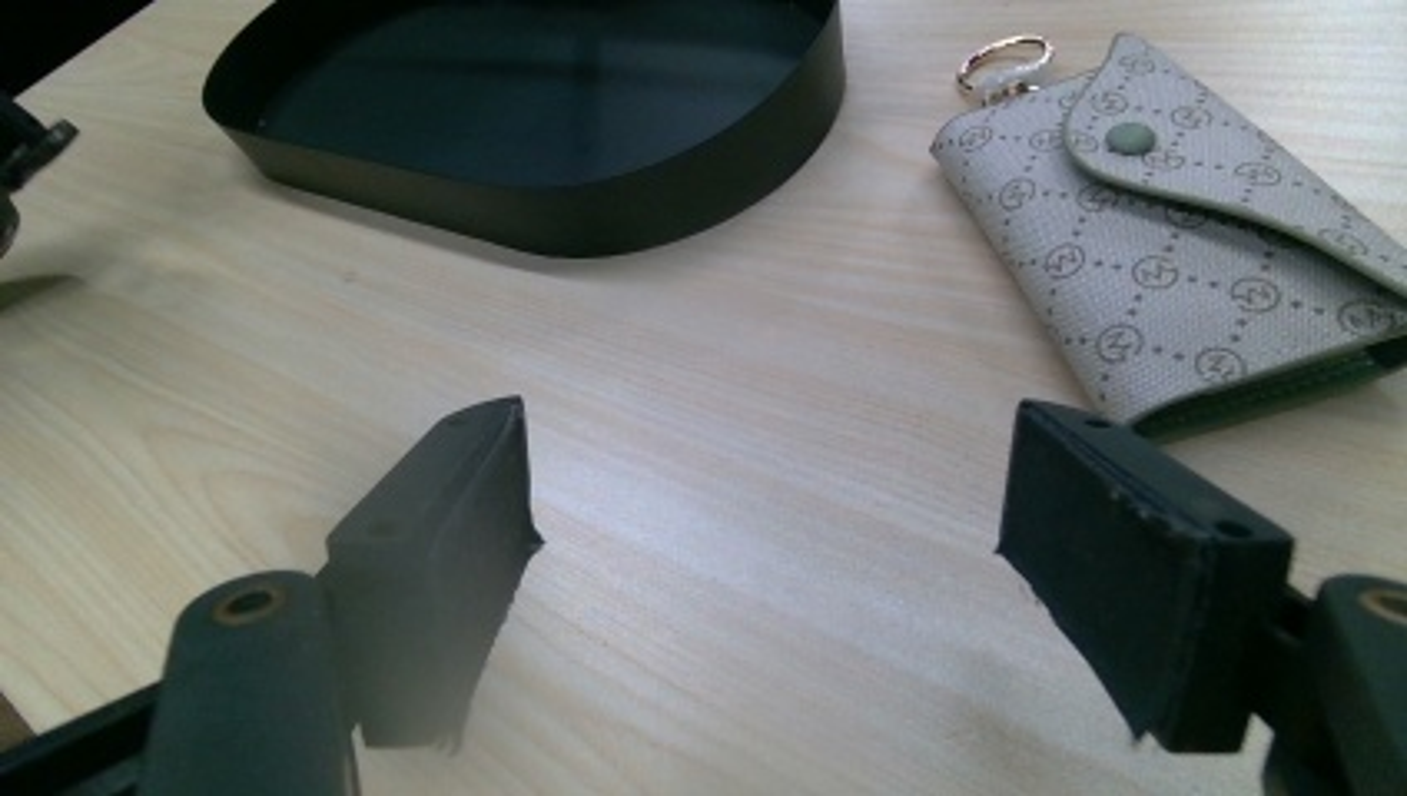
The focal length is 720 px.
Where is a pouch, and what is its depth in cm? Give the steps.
Location: (1183, 233)
Opposite edges: (1045, 324), (1295, 161)
Apparent size = sqrt((1295 - 1045)^2 + (324 - 161)^2) = 298 px
Real size: about 6.2 cm
Distance = focal length * real size / apparent size = 720 * 6.2 / 298 = 15.0 cm
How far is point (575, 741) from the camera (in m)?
0.148
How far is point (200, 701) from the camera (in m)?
0.052
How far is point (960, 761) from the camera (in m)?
0.130
